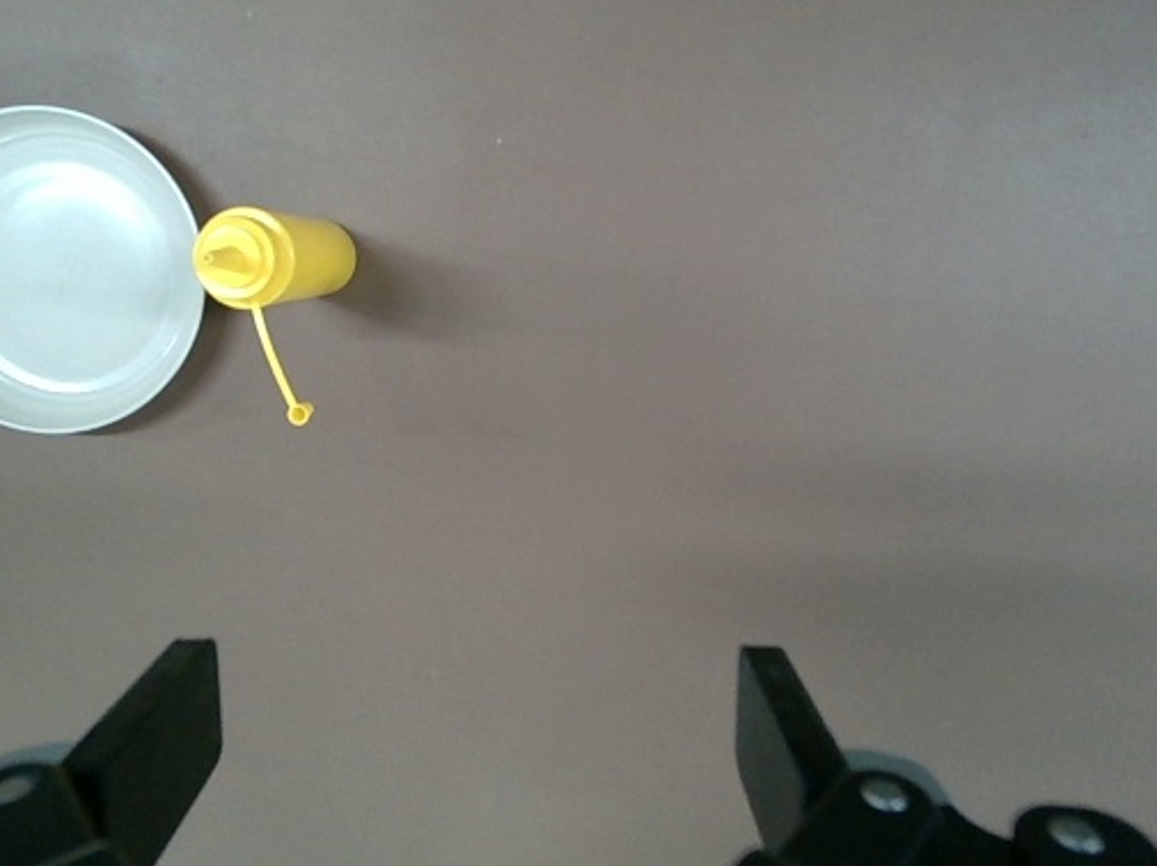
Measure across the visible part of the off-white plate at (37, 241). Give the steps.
Physical span: about 19.7 cm
Edges: (43, 108), (43, 431)
Span in the image = 431 - 108 = 323 px
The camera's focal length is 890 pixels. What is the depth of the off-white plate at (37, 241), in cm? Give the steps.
Depth = focal length * physical span / span in the image = 890 * 19.7 / 323 = 54.3 cm
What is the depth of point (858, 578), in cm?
56.7
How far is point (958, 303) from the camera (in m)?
0.547
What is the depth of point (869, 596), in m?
0.568
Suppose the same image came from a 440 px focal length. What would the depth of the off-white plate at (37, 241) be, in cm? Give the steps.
Depth = focal length * physical span / span in the image = 440 * 19.7 / 323 = 26.8 cm
